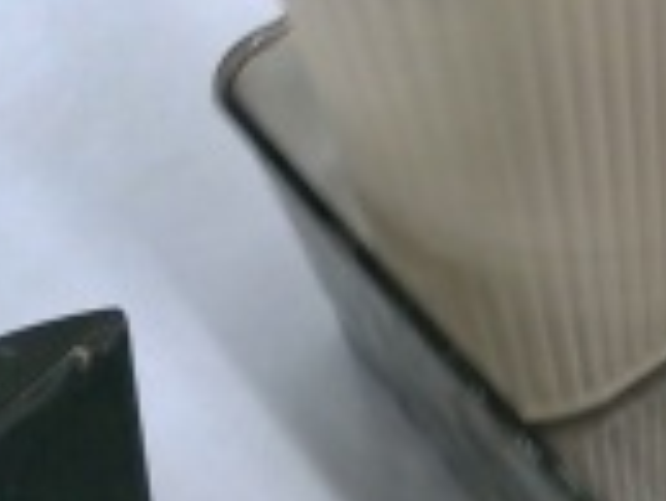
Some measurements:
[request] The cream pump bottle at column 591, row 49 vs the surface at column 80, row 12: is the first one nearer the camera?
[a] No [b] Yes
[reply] b
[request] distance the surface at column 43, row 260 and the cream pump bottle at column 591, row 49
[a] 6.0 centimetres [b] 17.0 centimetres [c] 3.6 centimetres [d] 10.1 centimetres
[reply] b
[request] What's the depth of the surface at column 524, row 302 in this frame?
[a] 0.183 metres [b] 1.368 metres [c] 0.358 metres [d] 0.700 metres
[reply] a
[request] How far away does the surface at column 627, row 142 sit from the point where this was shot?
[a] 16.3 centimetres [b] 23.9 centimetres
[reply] a
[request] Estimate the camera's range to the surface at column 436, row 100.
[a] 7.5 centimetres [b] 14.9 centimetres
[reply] b
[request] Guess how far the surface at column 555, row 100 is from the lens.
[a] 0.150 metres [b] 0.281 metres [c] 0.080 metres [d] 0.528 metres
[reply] a
